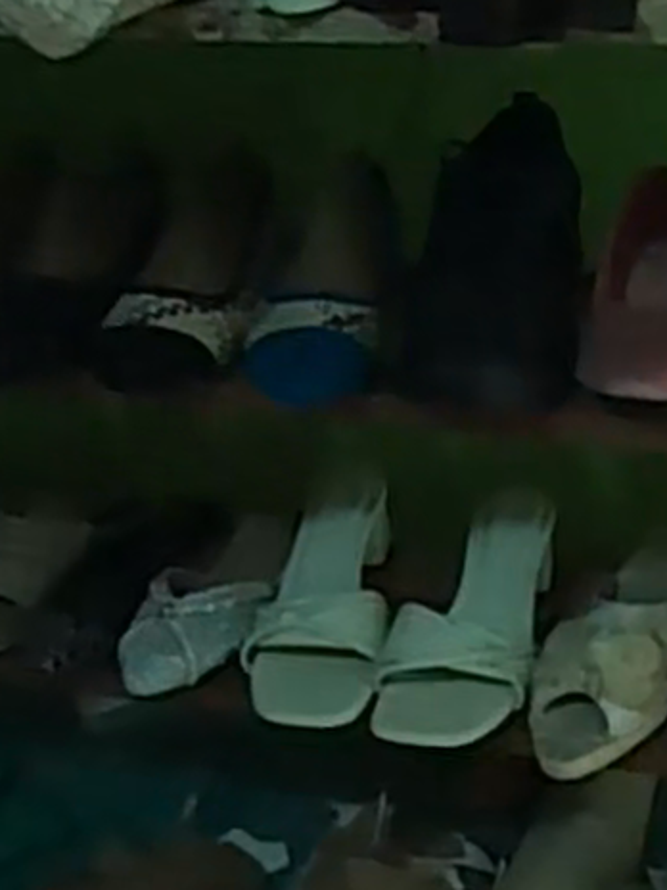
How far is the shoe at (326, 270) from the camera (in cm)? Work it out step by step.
Edges: (362, 155), (294, 405)
Real size across the view ≈ 15.8 cm
Size in the image = √((362 - 294)² + (405 - 155)²) = 259 px
Focal length ≈ 1480 px
Depth = focal length × real size / size in the image = 1480 × 15.8 / 259 = 90.3 cm
